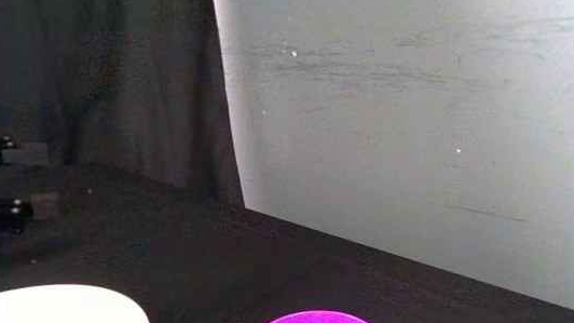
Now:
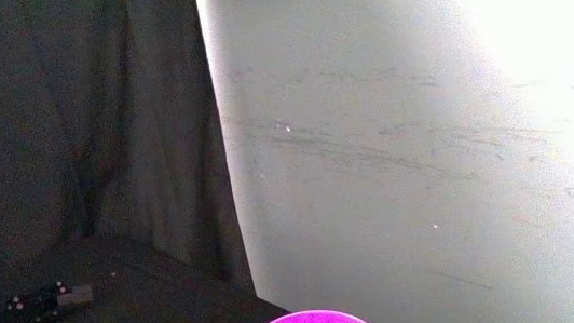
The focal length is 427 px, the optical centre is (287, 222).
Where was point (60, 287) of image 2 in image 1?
[8, 142]
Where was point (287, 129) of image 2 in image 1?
[293, 53]
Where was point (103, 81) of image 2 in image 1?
out of view
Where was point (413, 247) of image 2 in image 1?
[431, 179]
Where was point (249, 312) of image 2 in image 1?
[242, 220]
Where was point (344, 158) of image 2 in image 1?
[356, 80]
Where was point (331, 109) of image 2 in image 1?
[344, 23]
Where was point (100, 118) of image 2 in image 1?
[87, 30]
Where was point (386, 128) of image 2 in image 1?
[406, 37]
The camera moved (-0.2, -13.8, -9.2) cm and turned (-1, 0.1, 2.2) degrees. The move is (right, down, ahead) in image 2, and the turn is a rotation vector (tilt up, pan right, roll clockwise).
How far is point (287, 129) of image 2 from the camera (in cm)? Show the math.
In image 1: (293, 53)
Lens distortion: small
Corrected for the turn = (293, 53) rotated by (1, -0.1, -2.2) degrees = (286, 44)
Parallax in y = 44 - 129 = -85 px
Pixels from centre = 44 - 222 = -178 px
Depth = (focal length * move down - pixels from centre * move ahead) / parallax = (427 * (-13.8) - (-178) * (-9.2)) / (-85) = (-5892.6 - 1637.6) / (-85) = -7530.2 / (-85) = 88.6 cm
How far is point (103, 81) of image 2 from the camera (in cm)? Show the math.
In image 1: out of view, so can't triangulate
Depth ≈ 82.8 cm
